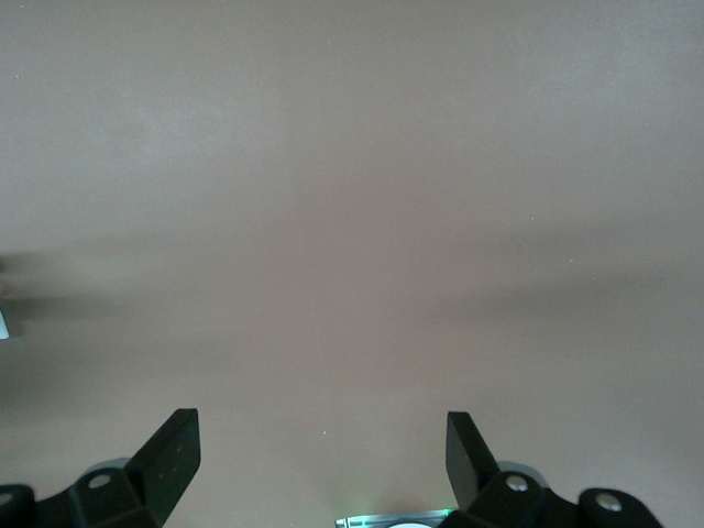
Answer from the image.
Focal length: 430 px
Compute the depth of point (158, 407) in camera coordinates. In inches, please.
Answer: Approx. 25.1in
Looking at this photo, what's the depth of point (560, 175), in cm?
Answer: Approx. 54.0cm
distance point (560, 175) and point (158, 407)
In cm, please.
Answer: Approx. 65.4cm
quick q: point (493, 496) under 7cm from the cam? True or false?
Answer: False
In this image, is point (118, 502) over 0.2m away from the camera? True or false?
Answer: False
